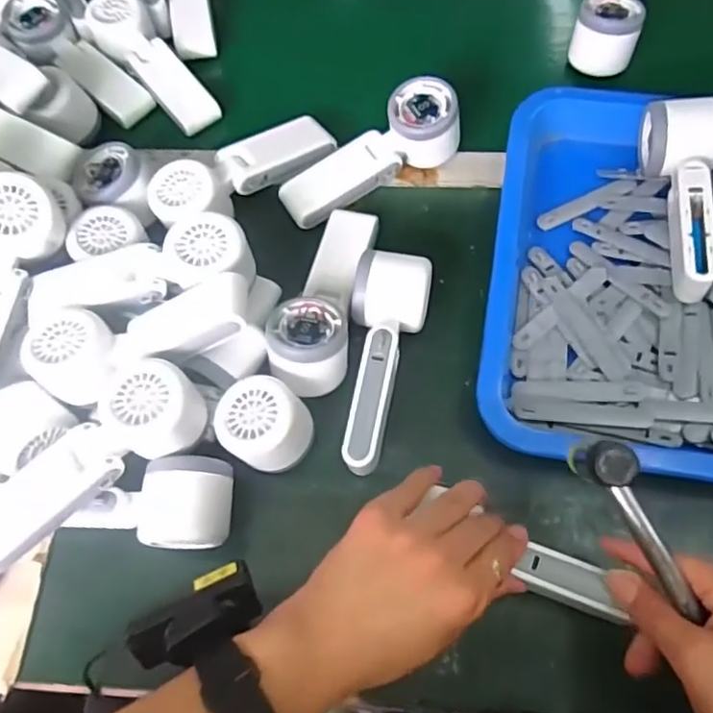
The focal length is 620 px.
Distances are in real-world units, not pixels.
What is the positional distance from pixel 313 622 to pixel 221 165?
0.372m

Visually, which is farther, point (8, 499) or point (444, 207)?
point (444, 207)

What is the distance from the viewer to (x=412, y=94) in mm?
526

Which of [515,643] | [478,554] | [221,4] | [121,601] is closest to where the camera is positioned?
[478,554]

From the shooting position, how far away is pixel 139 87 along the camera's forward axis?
61.0cm

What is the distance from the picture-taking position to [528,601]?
1.320 ft

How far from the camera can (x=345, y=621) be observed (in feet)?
1.040

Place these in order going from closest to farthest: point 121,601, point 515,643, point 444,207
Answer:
point 515,643 < point 121,601 < point 444,207

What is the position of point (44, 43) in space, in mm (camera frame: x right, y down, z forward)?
(-306, -308, 623)

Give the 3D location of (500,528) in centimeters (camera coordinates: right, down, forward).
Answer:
(8.6, 10.3, 36.8)

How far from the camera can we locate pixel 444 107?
517mm

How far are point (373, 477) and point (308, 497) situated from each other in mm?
50

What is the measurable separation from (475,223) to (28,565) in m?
0.437

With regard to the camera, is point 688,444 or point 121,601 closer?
point 688,444

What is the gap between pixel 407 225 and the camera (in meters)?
0.541

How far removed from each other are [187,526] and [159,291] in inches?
6.72

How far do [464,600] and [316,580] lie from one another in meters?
0.082

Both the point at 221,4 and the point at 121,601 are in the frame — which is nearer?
the point at 121,601

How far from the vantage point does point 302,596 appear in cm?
33.7

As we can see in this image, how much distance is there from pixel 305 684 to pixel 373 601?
5.2 centimetres

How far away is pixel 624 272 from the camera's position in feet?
1.610

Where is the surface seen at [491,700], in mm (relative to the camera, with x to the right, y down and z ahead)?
(85, 215, 385)

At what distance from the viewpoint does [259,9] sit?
0.790 metres
